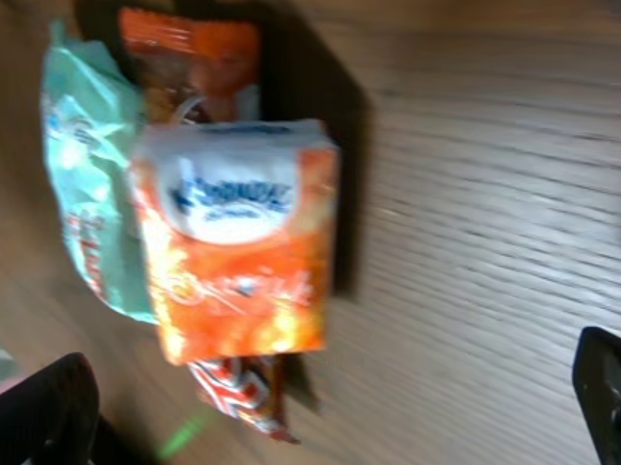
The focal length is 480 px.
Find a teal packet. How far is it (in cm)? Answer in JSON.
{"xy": [92, 103], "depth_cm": 15.3}
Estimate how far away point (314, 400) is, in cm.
21.0
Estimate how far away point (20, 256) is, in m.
0.411
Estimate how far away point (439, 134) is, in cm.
12.2
